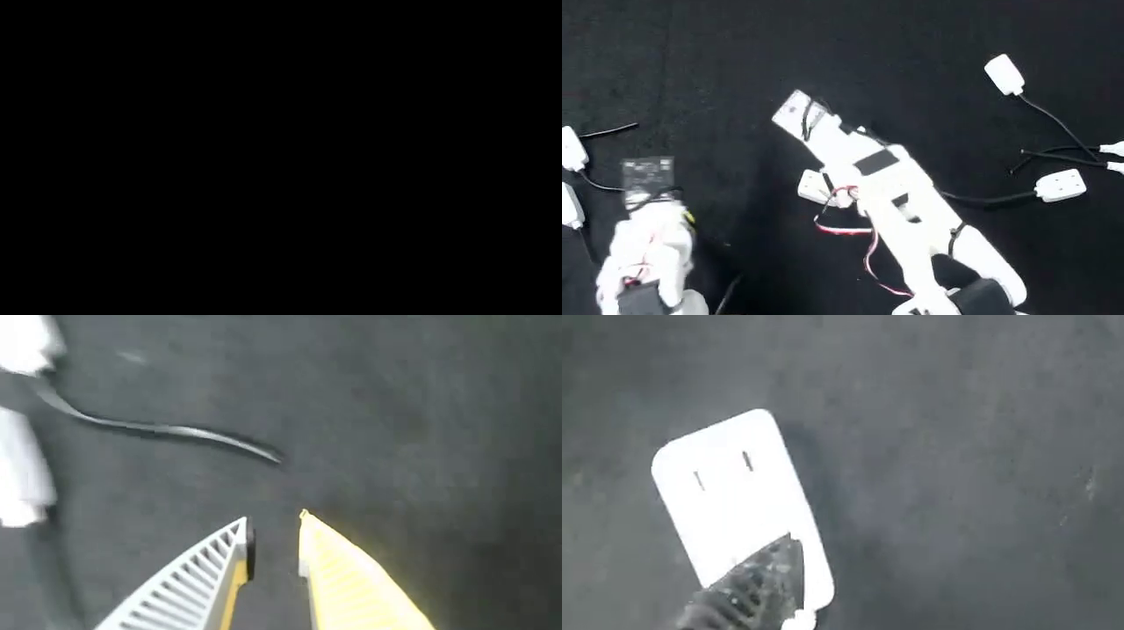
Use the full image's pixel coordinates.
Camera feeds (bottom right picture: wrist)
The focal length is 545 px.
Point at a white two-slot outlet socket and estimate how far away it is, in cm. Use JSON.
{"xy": [736, 492], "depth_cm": 14.8}
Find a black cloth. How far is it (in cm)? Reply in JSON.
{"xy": [1017, 376], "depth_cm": 15.9}
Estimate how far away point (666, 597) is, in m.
0.149
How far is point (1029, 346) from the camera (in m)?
0.159
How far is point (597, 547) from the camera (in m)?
0.145
